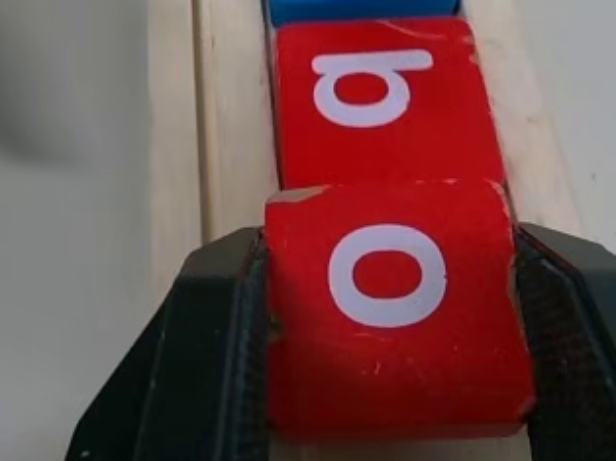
### What's the grasp width for the red block at x=397, y=324?
around 2.7 cm

### What depth does the camera see the red block at x=397, y=324 at?
around 8.6 cm

